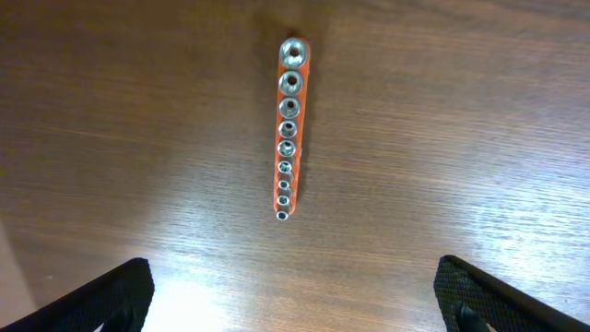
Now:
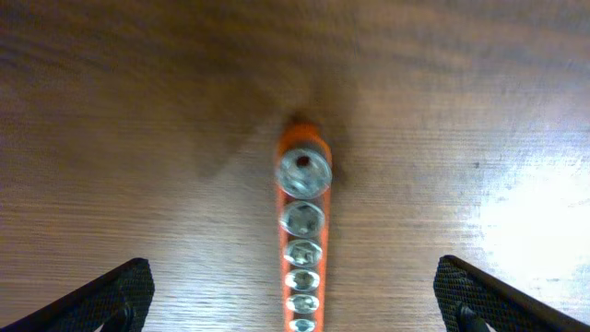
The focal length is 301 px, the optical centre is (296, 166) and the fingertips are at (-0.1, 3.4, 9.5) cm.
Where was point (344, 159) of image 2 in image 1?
[319, 62]
